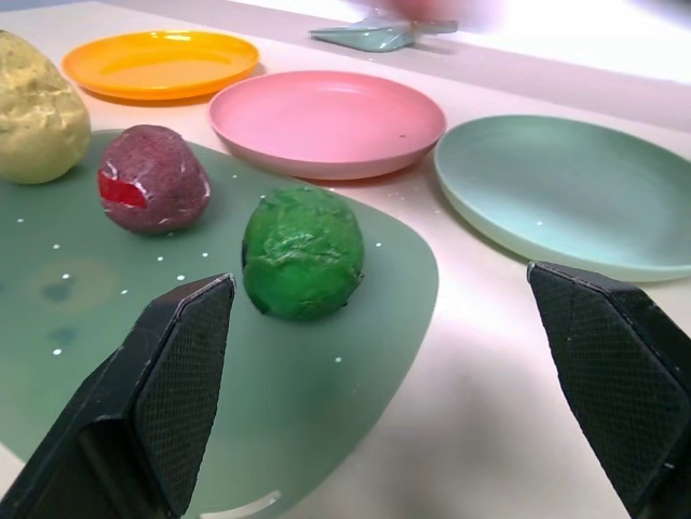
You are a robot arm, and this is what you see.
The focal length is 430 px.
Input: The surface at (457, 257) farther than the surface at (587, 296) by in mm?
Output: Approx. 163 mm.
Input: Find the distance between the surface at (261, 120) and the camera. Answer in mm.
Output: Approx. 371 mm.
Input: Is the surface at (165, 484) nearer than 29 mm to the camera or not? Return a boolean.
Output: False
Input: What's the distance from my viewpoint to the surface at (294, 482) in mm?
Output: Approx. 145 mm.
Input: Out of the surface at (141, 146) and the surface at (420, 460), which one is the farther away?
Output: The surface at (141, 146).
Input: How far is it from the surface at (165, 484) over to the surface at (294, 482) in mm?
Output: Approx. 92 mm.
Input: Find the real distance, not the image one, between the surface at (420, 460) and the surface at (587, 296). Answer in mm.
Output: Approx. 100 mm.
